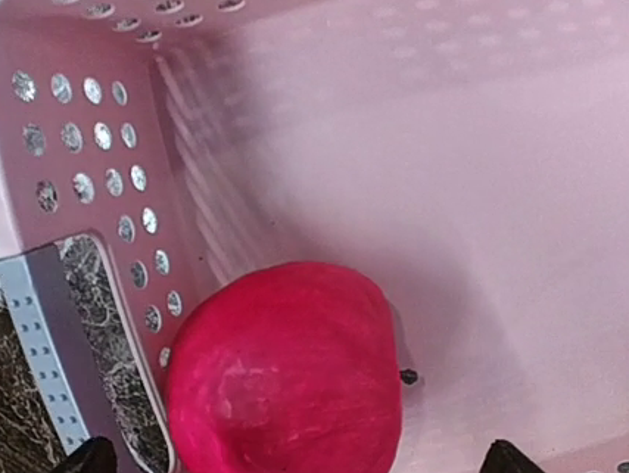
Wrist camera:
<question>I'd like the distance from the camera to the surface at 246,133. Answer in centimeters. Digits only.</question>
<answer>17.2</answer>
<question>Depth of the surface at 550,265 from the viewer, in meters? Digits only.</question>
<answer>0.167</answer>
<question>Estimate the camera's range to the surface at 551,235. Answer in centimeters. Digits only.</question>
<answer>16.5</answer>
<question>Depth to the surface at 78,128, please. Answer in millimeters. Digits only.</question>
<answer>130</answer>
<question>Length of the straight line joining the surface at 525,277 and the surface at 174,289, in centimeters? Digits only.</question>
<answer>12.2</answer>
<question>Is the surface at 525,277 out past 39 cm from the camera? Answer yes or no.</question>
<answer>No.</answer>
